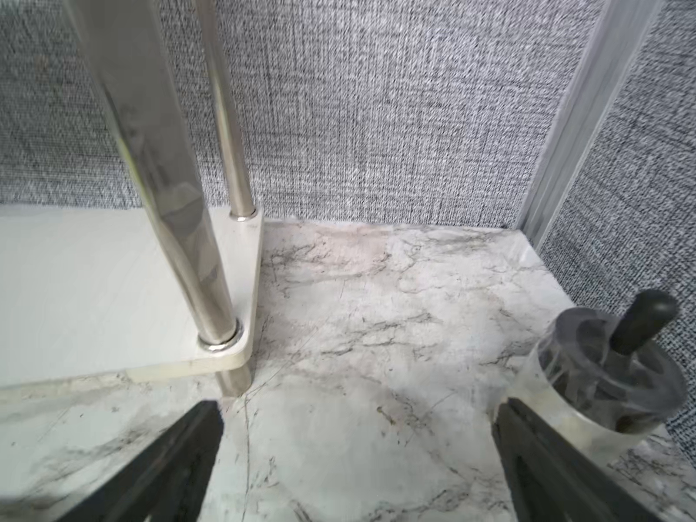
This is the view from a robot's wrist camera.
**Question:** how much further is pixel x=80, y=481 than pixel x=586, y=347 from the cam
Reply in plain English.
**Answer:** Seen from the camera, pixel x=80, y=481 lies further off than pixel x=586, y=347 by about 5.0 centimetres.

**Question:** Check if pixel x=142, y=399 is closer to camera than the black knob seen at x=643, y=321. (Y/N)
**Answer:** N.

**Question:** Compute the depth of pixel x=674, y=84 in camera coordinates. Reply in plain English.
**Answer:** From the viewpoint of this photo, pixel x=674, y=84 is 27.9 centimetres away.

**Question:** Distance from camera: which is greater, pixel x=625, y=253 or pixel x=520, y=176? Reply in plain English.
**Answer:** Of the pair pixel x=625, y=253 and pixel x=520, y=176, the one farther out is pixel x=520, y=176.

